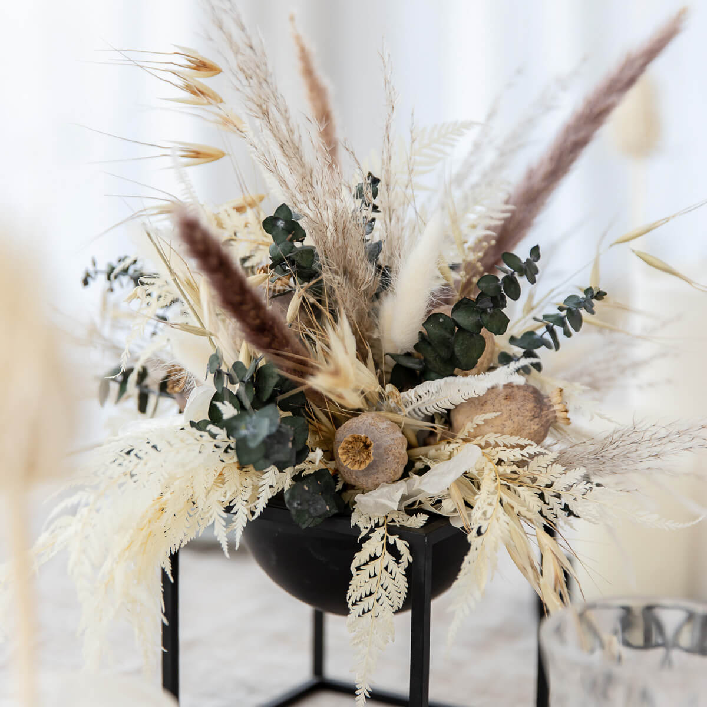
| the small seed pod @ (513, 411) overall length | 7cm |
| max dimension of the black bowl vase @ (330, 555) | 13cm |
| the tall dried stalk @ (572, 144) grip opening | 2cm |
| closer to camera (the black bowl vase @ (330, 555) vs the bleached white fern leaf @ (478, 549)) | the bleached white fern leaf |
